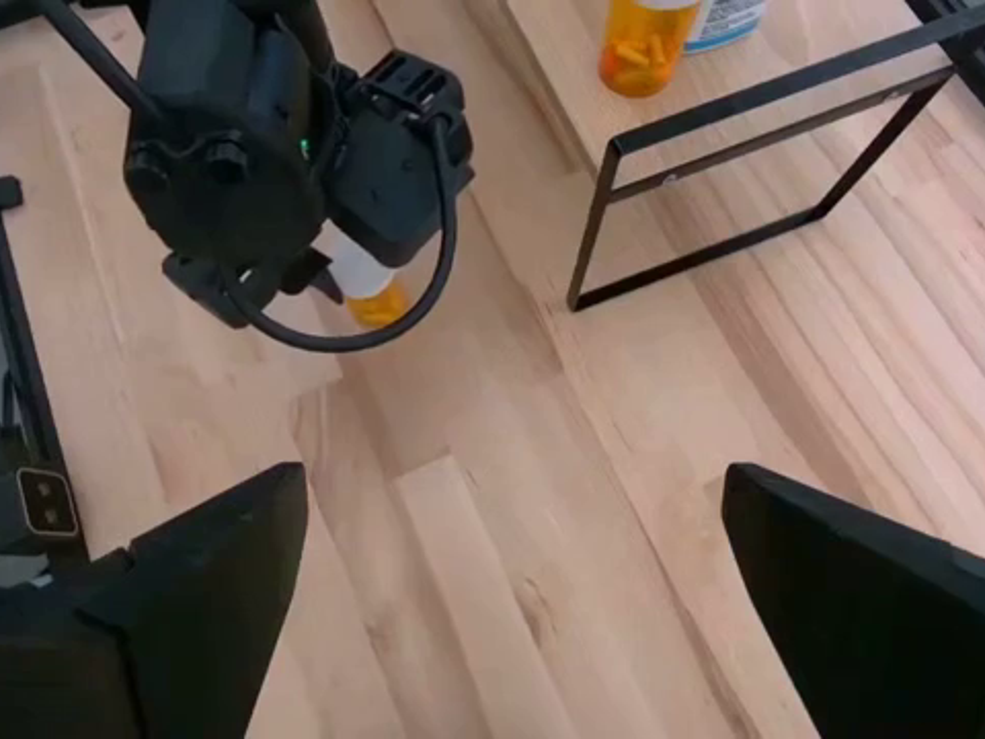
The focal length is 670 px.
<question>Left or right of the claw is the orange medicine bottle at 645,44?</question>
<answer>right</answer>
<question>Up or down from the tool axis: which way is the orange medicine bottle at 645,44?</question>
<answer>up</answer>
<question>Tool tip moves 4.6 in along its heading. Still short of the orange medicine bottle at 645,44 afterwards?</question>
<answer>yep</answer>
